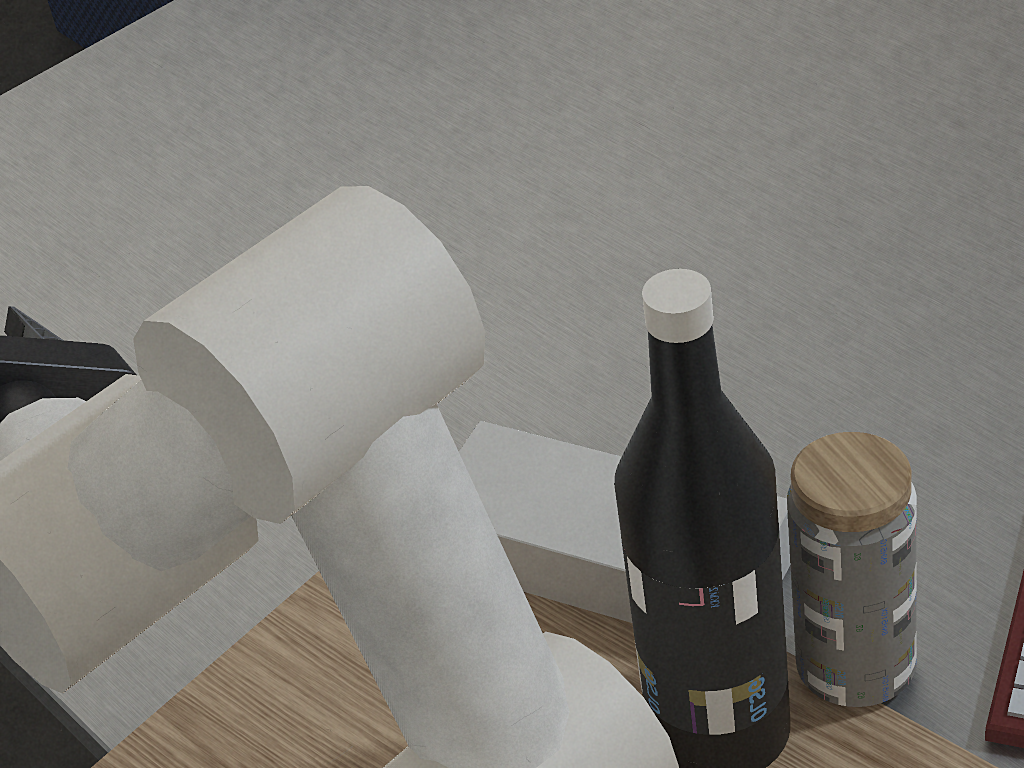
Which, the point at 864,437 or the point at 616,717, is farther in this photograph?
the point at 864,437

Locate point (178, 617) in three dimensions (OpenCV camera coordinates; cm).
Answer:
(-19.3, 13.5, 124.0)

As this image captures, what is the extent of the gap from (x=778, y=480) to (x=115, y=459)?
0.490 m

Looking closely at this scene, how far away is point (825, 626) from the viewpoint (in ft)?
3.568

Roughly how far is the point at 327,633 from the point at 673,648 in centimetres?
25.4

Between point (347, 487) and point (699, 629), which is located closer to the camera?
point (347, 487)

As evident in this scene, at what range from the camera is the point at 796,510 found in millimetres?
1058

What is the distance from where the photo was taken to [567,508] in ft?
3.948

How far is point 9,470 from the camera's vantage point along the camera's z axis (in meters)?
0.916

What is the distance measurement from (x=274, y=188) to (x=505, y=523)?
0.436 meters

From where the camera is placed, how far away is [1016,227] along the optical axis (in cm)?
140.3

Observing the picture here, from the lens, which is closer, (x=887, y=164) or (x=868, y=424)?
(x=868, y=424)

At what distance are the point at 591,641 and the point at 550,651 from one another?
0.761ft

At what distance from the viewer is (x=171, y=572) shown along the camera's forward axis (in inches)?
36.35

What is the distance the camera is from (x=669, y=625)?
3.380 feet

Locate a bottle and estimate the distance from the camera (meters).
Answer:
(702, 547), 0.987 meters

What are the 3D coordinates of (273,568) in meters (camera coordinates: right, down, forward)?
(-0.140, 0.108, 1.260)

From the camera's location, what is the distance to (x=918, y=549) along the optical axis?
3.960ft
